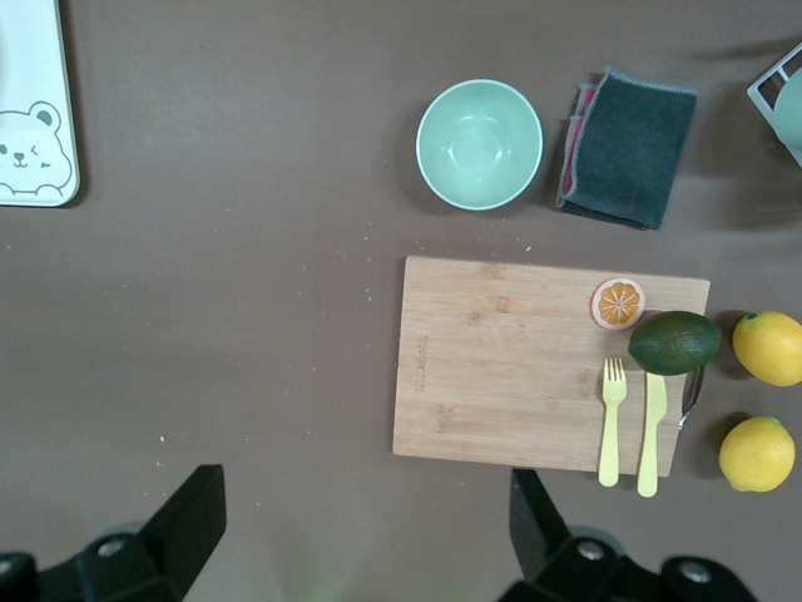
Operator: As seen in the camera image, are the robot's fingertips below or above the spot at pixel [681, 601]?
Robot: Above
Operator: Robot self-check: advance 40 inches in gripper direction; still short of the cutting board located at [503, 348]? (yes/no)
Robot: No
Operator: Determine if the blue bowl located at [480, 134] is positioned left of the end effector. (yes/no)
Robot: No
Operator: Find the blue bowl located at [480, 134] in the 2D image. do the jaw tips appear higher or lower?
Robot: Lower
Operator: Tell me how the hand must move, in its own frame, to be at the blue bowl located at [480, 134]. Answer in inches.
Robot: 3.6 inches to the right / 7.6 inches up / 14.0 inches forward
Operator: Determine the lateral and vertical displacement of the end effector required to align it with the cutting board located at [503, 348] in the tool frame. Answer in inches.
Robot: 4.9 inches to the right / 1.4 inches down
